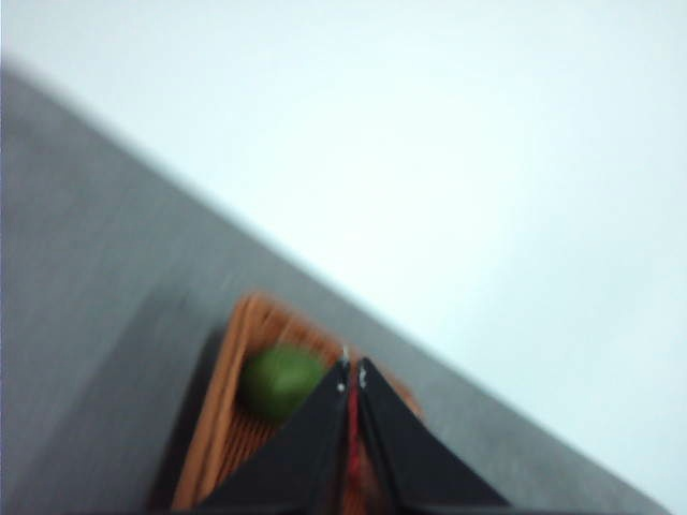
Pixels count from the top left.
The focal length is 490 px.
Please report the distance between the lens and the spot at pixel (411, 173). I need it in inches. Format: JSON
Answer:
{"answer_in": 28.9}
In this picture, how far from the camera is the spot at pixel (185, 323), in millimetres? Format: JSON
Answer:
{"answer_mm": 417}
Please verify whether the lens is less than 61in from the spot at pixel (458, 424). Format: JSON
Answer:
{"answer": true}
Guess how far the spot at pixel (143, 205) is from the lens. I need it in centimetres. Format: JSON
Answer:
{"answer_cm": 54.5}
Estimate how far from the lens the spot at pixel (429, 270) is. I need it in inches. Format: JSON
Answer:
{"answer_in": 31.3}
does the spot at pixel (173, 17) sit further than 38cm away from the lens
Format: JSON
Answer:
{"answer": true}
